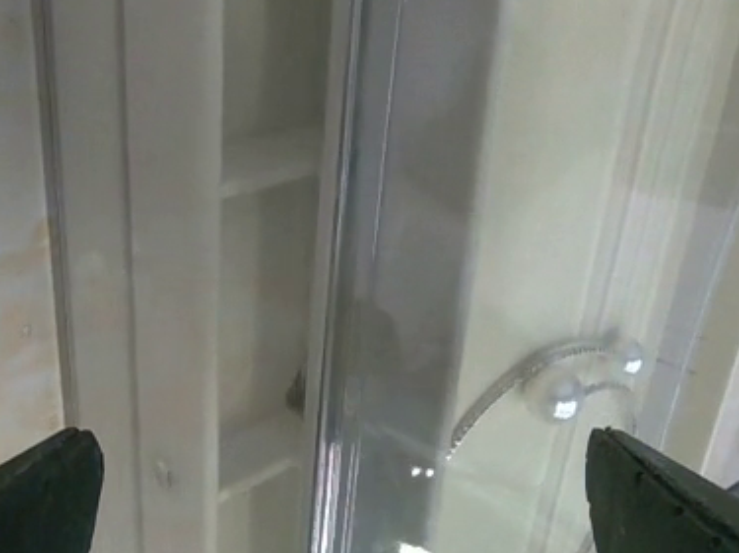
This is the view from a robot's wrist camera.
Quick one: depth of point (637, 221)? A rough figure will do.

23 centimetres.

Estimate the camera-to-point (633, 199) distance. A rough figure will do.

22 centimetres.

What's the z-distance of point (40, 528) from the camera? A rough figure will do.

12 centimetres.

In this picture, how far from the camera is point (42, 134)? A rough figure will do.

19 centimetres.

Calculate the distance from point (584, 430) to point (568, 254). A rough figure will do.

6 centimetres.

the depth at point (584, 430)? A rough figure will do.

24 centimetres.

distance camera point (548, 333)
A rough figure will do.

22 centimetres.

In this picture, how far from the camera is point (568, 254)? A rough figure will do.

21 centimetres.

